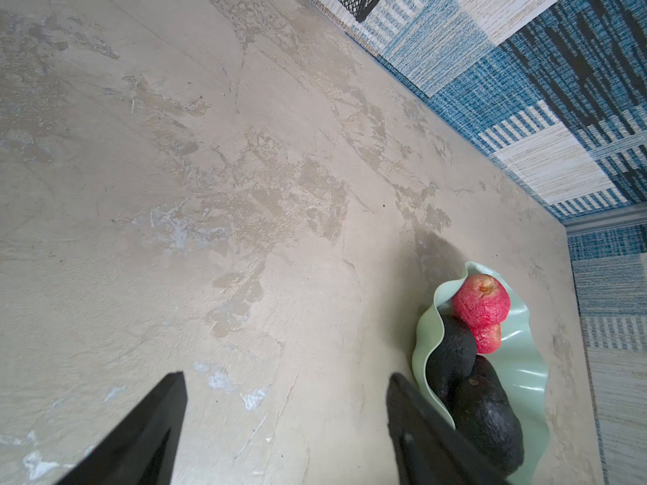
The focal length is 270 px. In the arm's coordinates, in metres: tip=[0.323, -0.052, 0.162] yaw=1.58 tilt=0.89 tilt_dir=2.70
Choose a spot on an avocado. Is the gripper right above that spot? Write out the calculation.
Avocado: pixel (451, 357)
Where the gripper would land: (193, 357)
Gap right in the picture ≈ 0.266 m
Gap up in the picture ≈ -0.011 m
Picture right, in the arm's axes = (cos(yaw), sin(yaw)) = (cos(1.58), sin(1.58)) = (-0.009, 1.000)
Picture up, in the arm's axes = (-sin(yaw), cos(yaw)) = (-1.000, -0.009)
Move = gap right · picture right + gap up · picture up = 0.266 · (-0.009, 1.000) + (-0.011) · (-1.000, -0.009) = (0.009, 0.266) m
New position = tip + move = (0.323, -0.052) + (0.009, 0.266) = (0.332, 0.214) m
Distance to move = √(0.009² + 0.266²) = 0.266 m
Lined up (within 0.02 m)? 0.266 ≥ 0.02, so no
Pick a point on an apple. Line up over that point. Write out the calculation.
Apple: pixel (480, 300)
Where the gripper would land: (193, 357)
Gap right in the picture ≈ 0.290 m
Gap up in the picture ≈ 0.044 m
Picture right, in the arm's axes = (cos(yaw), sin(yaw)) = (cos(1.58), sin(1.58)) = (-0.009, 1.000)
Picture up, in the arm's axes = (-sin(yaw), cos(yaw)) = (-1.000, -0.009)
Move = gap right · picture right + gap up · picture up = 0.290 · (-0.009, 1.000) + 0.044 · (-1.000, -0.009) = (-0.047, 0.290) m
New position = tip + move = (0.323, -0.052) + (-0.047, 0.290) = (0.276, 0.238) m
Distance to move = √((-0.047)² + 0.290²) = 0.294 m
Lined up before moving (within 0.02 m)? 0.294 ≥ 0.02, so no
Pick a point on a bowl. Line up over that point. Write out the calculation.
Bowl: pixel (520, 357)
Where the gripper would land: (193, 357)
Gap right in the picture ≈ 0.423 m
Gap up in the picture ≈ -0.020 m
Picture right, in the arm's axes = (cos(yaw), sin(yaw)) = (cos(1.58), sin(1.58)) = (-0.009, 1.000)
Picture up, in the arm's axes = (-sin(yaw), cos(yaw)) = (-1.000, -0.009)
Move = gap right · picture right + gap up · picture up = 0.423 · (-0.009, 1.000) + (-0.020) · (-1.000, -0.009) = (0.016, 0.423) m
New position = tip + move = (0.323, -0.052) + (0.016, 0.423) = (0.339, 0.371) m
Distance to move = √(0.016² + 0.423²) = 0.423 m
Lined up before moving (within 0.02 m)? 0.423 ≥ 0.02, so no
